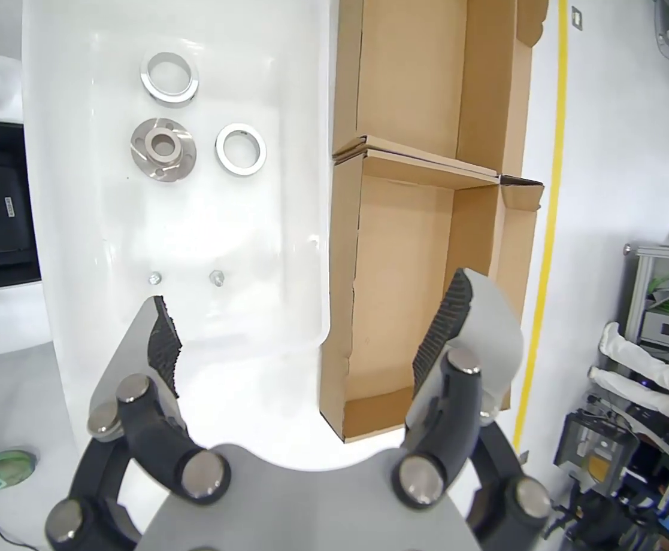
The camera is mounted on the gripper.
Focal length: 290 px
Prompt: Estimate the distance between the camera and the table at 84,35.
A) 458 mm
B) 217 mm
Response: B

Prompt: So how far away from us is the spot at pixel 589,437 in this picture?
A) 4458 mm
B) 2304 mm
C) 8623 mm
Response: B

Prompt: Pick the farther one: the spot at pixel 245,340 or the spot at pixel 393,433.
A) the spot at pixel 245,340
B) the spot at pixel 393,433
Response: B

Prompt: Please tell me the depth of the spot at pixel 493,7 as seen from the camera.
A) 248 mm
B) 373 mm
C) 844 mm
D) 561 mm
Response: B

Prompt: Compare the depth of the spot at pixel 541,279 and the spot at pixel 127,251; which is closer to the camera?
A) the spot at pixel 127,251
B) the spot at pixel 541,279
Response: A

Prompt: How much distance separates the camera from the spot at pixel 613,109?
A) 316 mm
B) 586 mm
C) 2014 mm
D) 1086 mm
Response: C

